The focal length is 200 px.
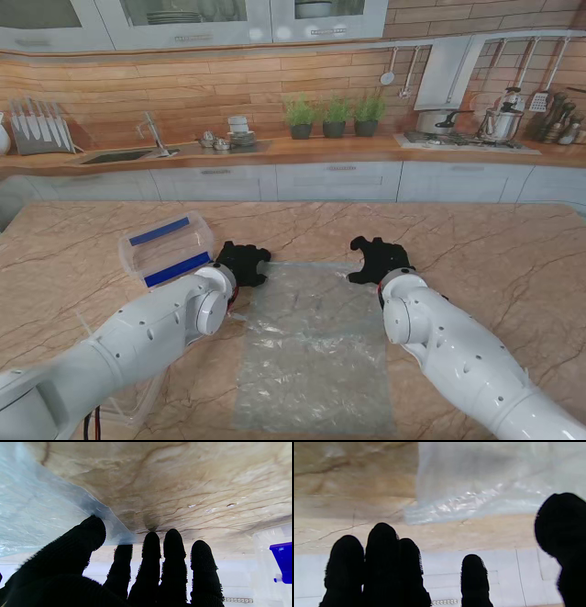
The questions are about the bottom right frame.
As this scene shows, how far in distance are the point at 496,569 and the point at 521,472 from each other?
12.54 inches

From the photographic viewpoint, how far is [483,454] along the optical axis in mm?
114

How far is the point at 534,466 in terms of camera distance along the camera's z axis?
130mm

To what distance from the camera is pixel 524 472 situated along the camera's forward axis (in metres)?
0.135

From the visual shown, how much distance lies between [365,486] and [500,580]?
36.1 cm

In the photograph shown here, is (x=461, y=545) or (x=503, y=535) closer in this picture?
(x=503, y=535)

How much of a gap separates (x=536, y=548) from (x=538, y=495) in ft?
1.055

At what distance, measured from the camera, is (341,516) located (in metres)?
0.182

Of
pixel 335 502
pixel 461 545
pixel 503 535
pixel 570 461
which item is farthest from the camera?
pixel 461 545

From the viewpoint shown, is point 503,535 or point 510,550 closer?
point 503,535

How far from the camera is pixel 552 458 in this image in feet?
0.405

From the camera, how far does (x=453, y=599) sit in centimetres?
38.7

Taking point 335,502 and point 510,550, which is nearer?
point 335,502

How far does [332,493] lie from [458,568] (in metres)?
0.311

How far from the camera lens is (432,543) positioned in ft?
1.030

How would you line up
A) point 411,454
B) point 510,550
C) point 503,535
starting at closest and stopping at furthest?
point 411,454 < point 503,535 < point 510,550

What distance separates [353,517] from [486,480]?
5.00 inches

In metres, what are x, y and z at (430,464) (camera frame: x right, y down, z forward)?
(-0.006, -0.035, 0.118)

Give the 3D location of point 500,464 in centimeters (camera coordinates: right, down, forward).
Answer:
(3.6, -3.6, 12.5)

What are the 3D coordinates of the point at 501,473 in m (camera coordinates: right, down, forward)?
(0.040, -0.033, 0.134)

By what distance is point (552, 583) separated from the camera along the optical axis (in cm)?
43.7

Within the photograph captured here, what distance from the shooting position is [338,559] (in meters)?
0.094
